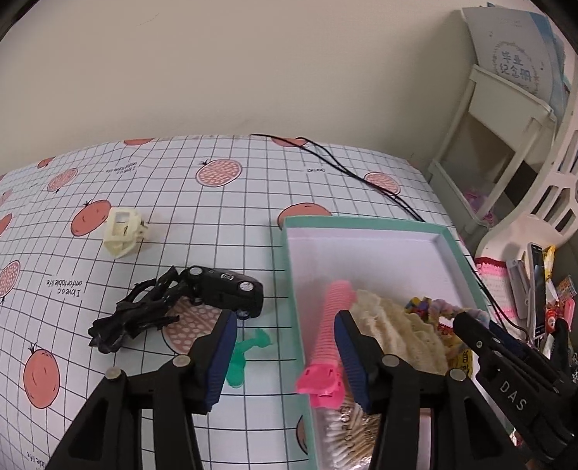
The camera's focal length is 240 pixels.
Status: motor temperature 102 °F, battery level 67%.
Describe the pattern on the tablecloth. It has a grid of thin dark lines on white, with reddish round fruit-like shapes scattered over it.
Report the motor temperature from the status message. The motor temperature is 102 °F.
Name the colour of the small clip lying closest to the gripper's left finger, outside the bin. Green
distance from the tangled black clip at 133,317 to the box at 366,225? 24.4 centimetres.
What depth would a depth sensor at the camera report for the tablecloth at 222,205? 27.4 centimetres.
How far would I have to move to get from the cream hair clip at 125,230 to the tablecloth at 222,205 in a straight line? 11.7 centimetres.
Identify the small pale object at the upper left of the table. It looks like a cream-coloured claw hair clip.
